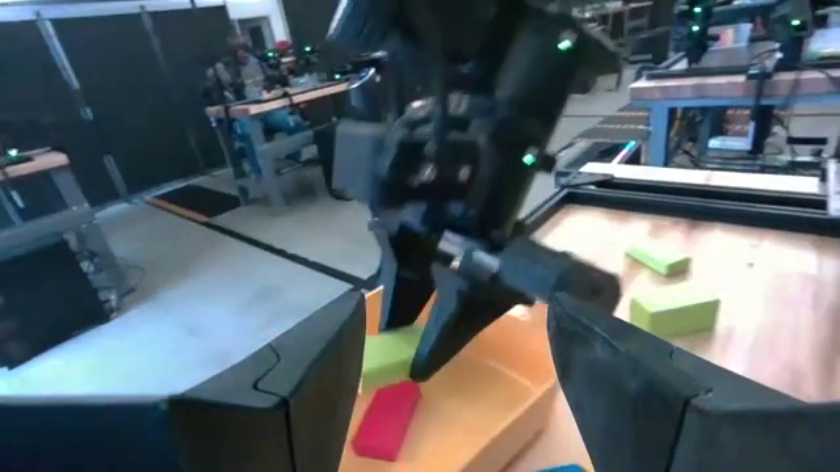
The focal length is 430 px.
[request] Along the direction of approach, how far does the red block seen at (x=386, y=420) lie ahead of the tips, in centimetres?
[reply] 14.1
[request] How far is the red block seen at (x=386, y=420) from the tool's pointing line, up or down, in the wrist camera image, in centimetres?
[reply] 16.6 down
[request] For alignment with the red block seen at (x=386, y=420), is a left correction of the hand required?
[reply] yes
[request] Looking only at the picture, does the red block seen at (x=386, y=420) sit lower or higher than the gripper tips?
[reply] lower
